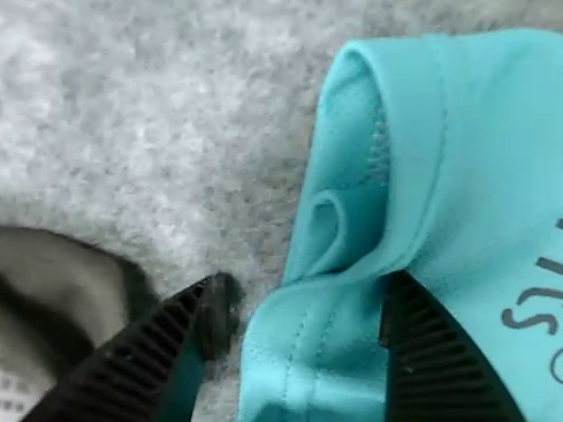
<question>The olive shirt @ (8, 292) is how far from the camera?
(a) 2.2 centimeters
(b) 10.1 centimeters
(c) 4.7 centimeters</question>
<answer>(b) 10.1 centimeters</answer>
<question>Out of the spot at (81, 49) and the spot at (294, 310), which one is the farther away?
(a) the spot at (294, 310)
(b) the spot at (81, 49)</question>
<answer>(a) the spot at (294, 310)</answer>
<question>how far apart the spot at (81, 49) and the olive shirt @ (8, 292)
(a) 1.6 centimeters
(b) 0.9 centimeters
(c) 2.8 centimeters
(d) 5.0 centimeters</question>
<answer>(d) 5.0 centimeters</answer>
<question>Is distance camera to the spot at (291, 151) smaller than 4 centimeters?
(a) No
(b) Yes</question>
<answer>(a) No</answer>
